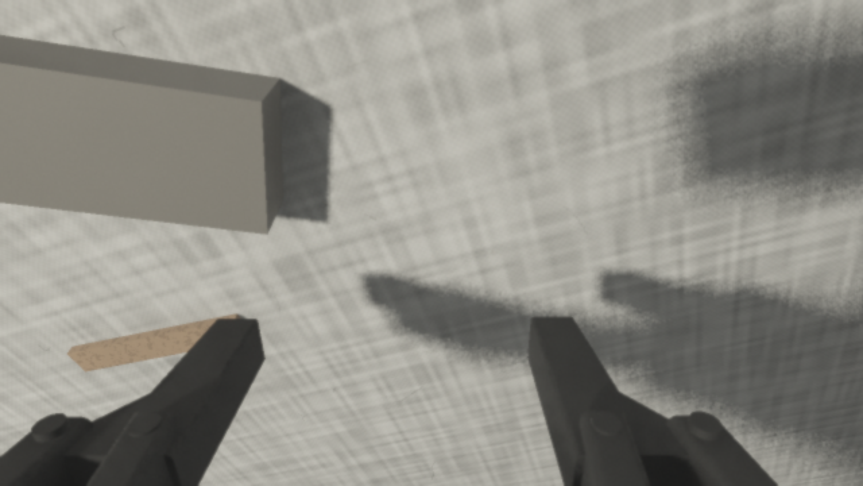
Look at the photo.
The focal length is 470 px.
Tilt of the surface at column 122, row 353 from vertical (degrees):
90
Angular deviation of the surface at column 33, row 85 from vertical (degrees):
90
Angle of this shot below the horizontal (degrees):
54
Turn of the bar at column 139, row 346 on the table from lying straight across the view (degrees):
14
